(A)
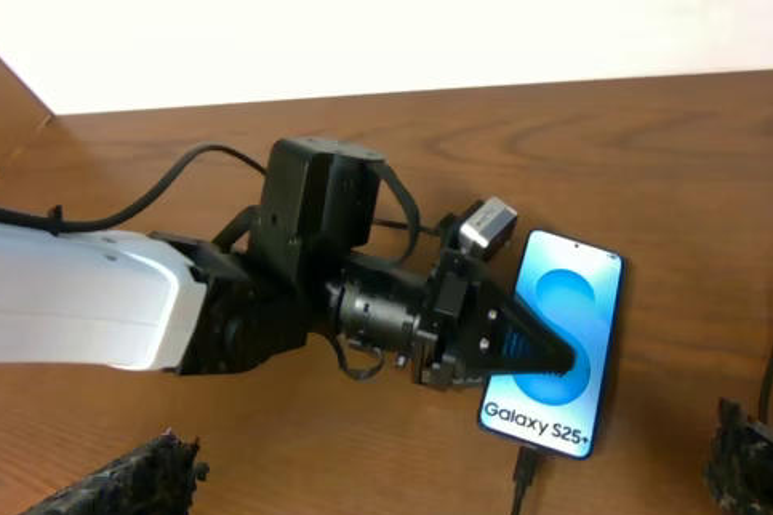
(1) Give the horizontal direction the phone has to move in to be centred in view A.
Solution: left
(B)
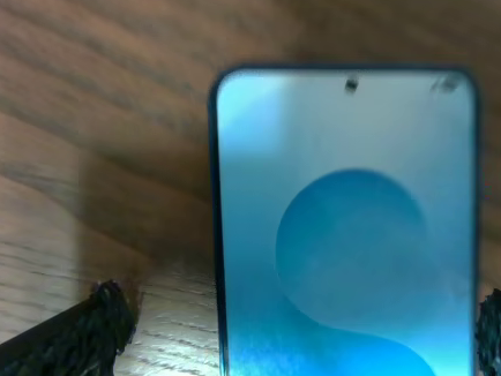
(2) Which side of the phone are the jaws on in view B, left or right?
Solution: left
